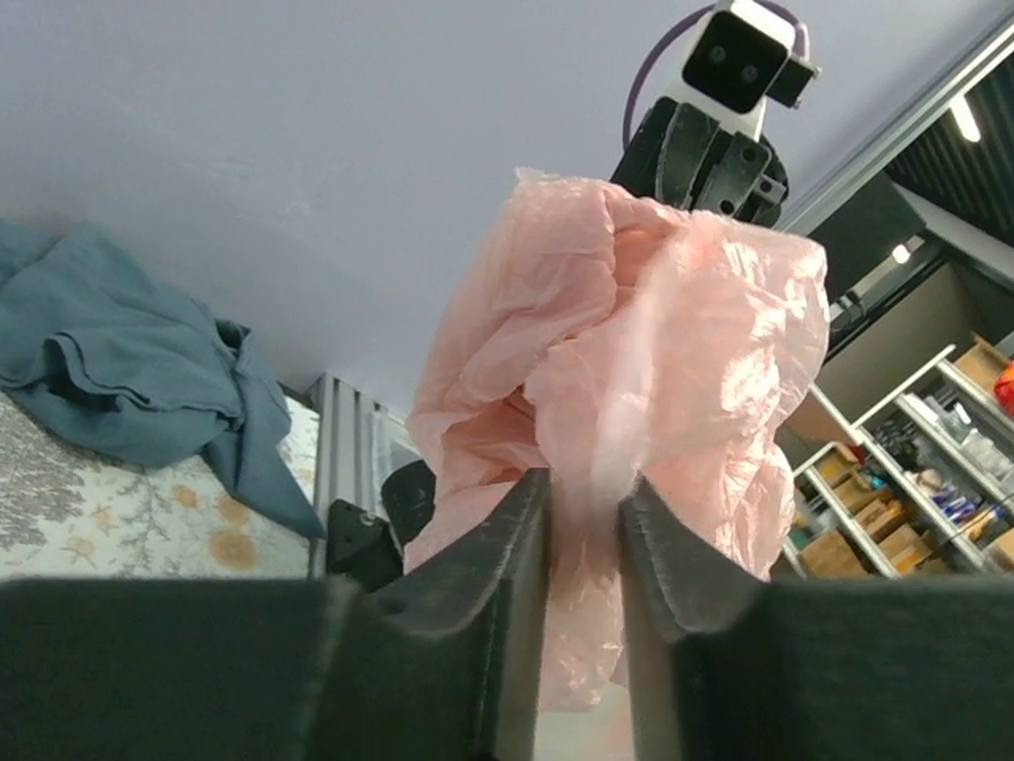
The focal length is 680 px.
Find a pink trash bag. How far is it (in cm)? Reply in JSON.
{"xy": [628, 352], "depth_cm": 15.5}
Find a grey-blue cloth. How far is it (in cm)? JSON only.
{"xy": [141, 376], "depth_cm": 50.5}
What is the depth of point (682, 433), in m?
0.16
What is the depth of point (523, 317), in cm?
19.6
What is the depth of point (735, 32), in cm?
31.8
